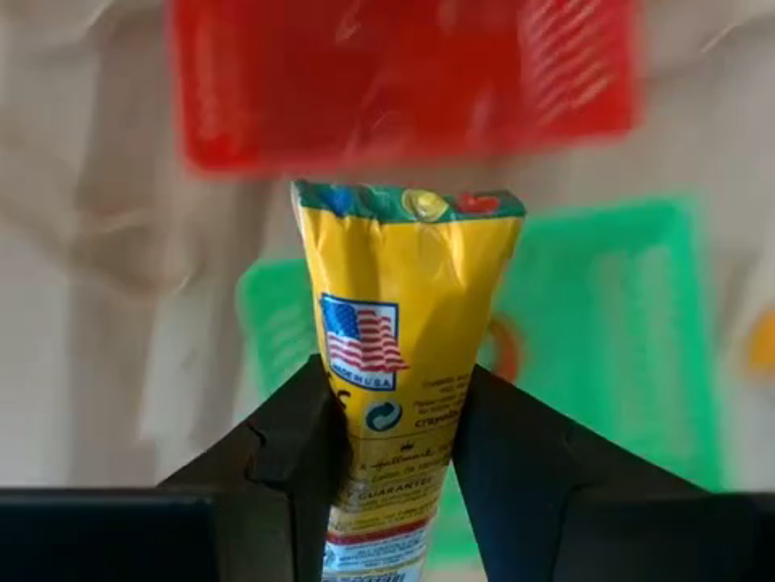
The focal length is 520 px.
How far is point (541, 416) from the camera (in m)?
0.077
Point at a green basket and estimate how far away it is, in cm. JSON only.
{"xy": [599, 299], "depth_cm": 22.2}
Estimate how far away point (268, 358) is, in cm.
18.0
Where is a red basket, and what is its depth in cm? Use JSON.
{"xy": [330, 83], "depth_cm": 22.6}
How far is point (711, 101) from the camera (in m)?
0.222
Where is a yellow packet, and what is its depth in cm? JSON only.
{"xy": [409, 248], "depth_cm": 7.3}
